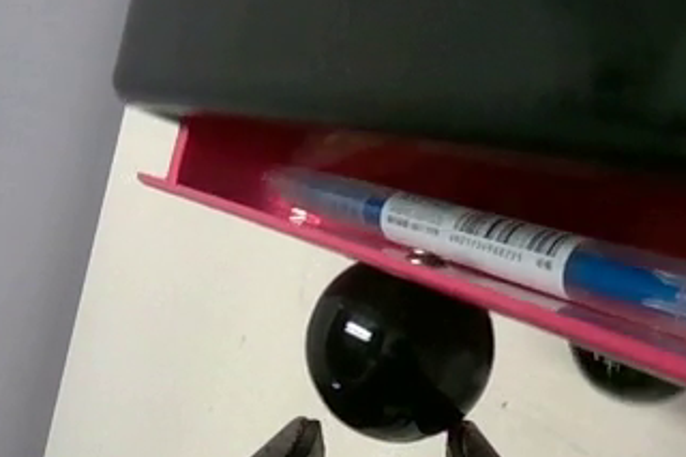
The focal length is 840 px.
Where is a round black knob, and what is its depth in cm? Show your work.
Pixel: (401, 355)
Edge pixels: (307, 329), (481, 390)
Size in pixels = √((481 − 307)² + (390 − 329)²) = 184 px
True size ≈ 3.1 cm
Distance from the camera = focal length × true size ÷ size in pixels = 840 × 3.1 ÷ 184 = 14.2 cm
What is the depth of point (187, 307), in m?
0.577
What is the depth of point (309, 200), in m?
0.168
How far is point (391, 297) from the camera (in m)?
0.138
